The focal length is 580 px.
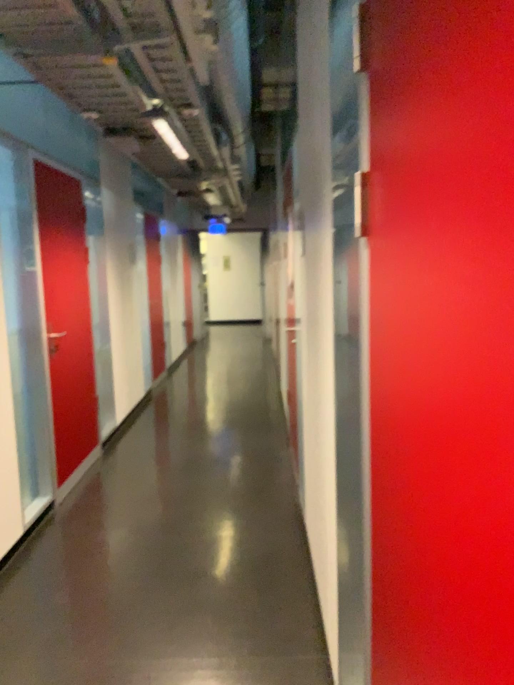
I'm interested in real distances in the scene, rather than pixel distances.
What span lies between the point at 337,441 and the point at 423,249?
108cm

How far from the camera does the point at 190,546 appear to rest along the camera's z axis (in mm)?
3006

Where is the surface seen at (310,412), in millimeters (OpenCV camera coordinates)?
(236, 333, 2490)

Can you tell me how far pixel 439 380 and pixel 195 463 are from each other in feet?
12.4

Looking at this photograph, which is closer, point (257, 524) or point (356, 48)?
point (356, 48)

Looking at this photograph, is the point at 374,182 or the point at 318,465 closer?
the point at 374,182

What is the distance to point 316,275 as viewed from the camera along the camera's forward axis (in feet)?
7.11

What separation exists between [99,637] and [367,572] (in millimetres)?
1422

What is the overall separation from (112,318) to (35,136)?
1.88m

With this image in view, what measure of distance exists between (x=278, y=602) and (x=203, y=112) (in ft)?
9.45

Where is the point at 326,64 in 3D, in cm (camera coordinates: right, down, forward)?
(24, -92, 196)

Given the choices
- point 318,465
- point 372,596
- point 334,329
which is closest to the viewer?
point 372,596

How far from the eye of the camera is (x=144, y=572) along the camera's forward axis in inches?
109

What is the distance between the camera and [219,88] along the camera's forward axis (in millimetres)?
3322

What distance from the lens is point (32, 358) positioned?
3377 mm

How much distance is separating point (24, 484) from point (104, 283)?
2004 mm

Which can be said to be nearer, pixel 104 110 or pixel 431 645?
pixel 431 645

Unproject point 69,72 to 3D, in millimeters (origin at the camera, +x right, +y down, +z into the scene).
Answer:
(-818, -1155, 2535)

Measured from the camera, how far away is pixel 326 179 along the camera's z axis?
81.6 inches

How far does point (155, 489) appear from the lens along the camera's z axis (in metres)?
3.80

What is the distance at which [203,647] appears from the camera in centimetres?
218

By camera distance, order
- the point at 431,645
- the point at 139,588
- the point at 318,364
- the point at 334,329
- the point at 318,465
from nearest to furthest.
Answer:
the point at 431,645 → the point at 334,329 → the point at 318,364 → the point at 318,465 → the point at 139,588

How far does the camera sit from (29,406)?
3.29 metres
